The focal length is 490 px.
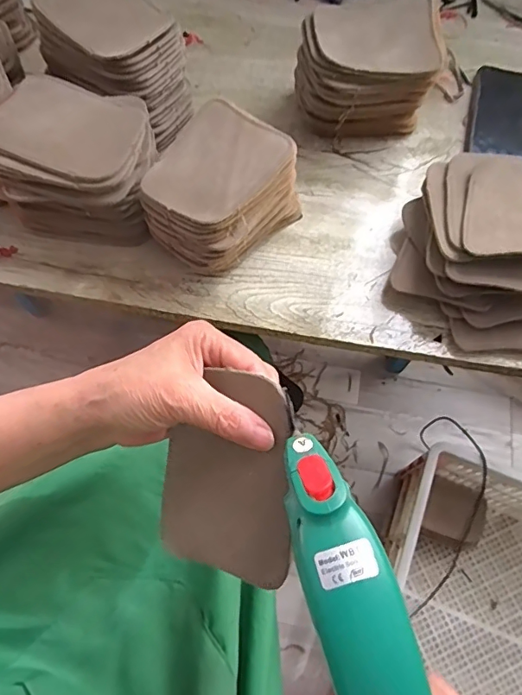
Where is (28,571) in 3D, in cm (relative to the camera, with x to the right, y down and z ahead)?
(-17.4, 16.9, 37.2)

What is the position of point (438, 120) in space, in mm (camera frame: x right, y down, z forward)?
(206, -263, 562)

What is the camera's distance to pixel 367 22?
47.9 cm

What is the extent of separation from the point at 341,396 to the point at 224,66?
621mm

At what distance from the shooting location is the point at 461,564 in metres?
0.858

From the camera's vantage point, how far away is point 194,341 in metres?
0.289

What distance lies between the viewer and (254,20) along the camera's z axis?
62.8 cm

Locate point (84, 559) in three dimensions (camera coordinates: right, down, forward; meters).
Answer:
(-0.136, 0.164, 0.382)

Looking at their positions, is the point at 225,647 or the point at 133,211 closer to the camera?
the point at 225,647

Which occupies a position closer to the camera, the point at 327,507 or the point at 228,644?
the point at 327,507

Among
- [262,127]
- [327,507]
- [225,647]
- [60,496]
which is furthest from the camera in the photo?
[262,127]

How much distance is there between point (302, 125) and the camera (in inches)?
21.86

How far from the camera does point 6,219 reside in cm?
48.1

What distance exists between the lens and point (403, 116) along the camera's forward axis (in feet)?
1.697

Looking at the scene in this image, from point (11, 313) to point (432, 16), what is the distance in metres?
0.946

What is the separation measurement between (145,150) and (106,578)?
0.345 m

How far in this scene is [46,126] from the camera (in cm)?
40.5

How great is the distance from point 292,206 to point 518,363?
251mm

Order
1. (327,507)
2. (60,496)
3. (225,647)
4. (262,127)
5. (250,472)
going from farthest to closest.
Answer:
1. (262,127)
2. (60,496)
3. (225,647)
4. (250,472)
5. (327,507)

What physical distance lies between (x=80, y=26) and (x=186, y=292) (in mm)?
271

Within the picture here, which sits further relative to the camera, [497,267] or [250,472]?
[497,267]

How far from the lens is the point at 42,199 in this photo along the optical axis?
407 mm

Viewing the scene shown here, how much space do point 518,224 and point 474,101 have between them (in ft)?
0.767
